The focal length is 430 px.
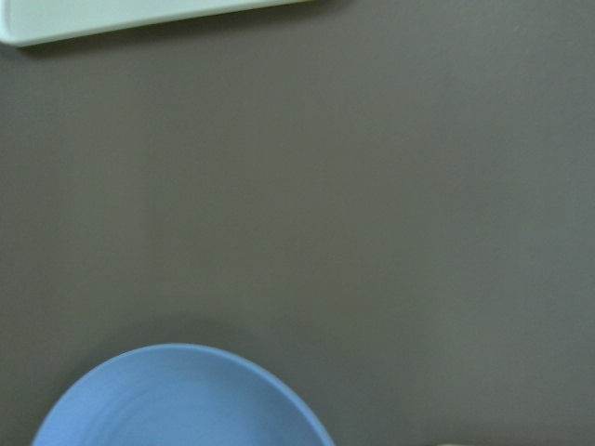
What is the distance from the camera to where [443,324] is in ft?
0.86

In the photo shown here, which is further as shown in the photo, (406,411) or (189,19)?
(189,19)

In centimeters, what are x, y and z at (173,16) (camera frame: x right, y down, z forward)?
(-8.9, -14.7, 30.6)

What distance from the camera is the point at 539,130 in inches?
10.22

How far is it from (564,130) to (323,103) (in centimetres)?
14.8

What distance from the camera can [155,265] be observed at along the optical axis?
30.2cm

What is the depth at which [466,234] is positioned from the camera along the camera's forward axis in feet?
0.86

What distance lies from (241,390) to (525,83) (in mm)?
261

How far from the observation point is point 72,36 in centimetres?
32.6

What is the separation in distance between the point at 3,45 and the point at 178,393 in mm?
305

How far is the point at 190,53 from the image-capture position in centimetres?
31.0

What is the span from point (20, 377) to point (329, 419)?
0.23m

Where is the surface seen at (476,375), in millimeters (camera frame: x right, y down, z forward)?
(106, 92, 256)

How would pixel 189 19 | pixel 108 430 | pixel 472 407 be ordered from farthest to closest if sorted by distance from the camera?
pixel 189 19
pixel 108 430
pixel 472 407

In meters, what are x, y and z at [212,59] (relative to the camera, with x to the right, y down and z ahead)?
(-0.061, -0.115, 0.306)

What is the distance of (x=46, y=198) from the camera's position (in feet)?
1.06

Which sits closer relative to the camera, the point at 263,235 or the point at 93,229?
the point at 263,235

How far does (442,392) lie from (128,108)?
28.7cm

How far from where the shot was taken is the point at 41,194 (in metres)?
0.32

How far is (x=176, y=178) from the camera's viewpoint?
11.97 inches

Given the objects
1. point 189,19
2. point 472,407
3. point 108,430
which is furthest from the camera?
point 189,19

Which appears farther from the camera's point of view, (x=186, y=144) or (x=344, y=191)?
(x=186, y=144)

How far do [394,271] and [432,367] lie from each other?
2.42 inches
